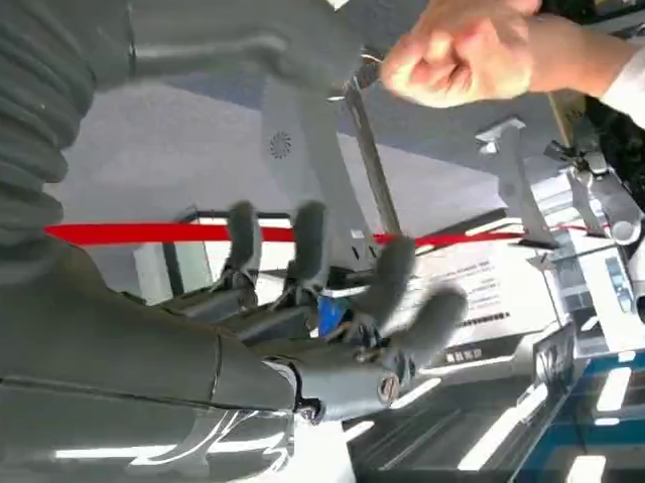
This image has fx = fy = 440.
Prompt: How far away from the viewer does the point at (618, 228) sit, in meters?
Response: 1.42 metres

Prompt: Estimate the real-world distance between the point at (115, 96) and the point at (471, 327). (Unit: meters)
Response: 6.85 metres

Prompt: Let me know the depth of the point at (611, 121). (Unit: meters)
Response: 1.57 metres

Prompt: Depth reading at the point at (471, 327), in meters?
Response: 7.41 metres

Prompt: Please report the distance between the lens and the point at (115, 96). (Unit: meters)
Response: 1.89 metres

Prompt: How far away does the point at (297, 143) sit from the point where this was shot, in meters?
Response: 1.39 metres

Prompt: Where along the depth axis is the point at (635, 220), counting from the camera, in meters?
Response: 1.40 metres

